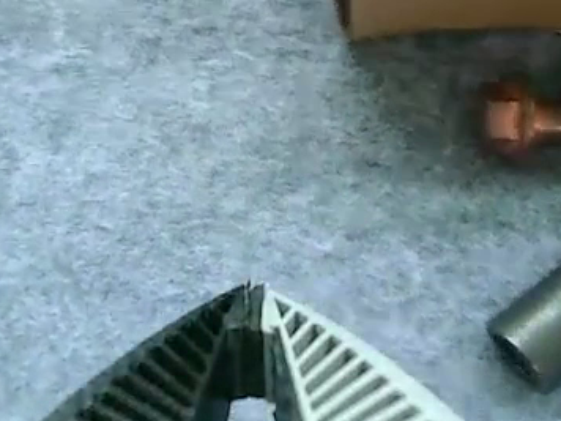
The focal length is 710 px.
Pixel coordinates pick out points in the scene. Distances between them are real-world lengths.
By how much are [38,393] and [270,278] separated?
0.186ft

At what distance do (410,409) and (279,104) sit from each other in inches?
3.62

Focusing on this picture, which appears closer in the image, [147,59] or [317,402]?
[317,402]

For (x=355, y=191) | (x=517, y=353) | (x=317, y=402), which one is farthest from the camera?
(x=355, y=191)

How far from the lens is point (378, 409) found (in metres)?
0.096

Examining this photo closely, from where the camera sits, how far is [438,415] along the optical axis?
0.094m

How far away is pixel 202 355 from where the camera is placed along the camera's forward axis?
11.0cm

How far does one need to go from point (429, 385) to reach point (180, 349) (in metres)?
0.062

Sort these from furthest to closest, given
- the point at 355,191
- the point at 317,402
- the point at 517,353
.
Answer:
the point at 355,191
the point at 517,353
the point at 317,402

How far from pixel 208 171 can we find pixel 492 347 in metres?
0.074

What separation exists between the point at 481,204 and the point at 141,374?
0.289 feet

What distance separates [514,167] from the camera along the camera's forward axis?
159mm

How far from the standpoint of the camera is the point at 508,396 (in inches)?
5.78

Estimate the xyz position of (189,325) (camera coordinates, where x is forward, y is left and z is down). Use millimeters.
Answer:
(117, 15, 19)

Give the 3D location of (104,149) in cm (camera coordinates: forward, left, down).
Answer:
(17.1, 4.2, -1.5)

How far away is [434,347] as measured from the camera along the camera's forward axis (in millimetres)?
151

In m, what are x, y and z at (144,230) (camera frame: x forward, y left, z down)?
(0.165, 0.032, 0.005)

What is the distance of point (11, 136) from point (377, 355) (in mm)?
114

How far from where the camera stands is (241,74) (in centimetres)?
17.3

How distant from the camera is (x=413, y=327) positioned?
15.3cm

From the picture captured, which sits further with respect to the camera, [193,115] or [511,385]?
[193,115]

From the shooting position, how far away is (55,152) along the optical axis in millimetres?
173
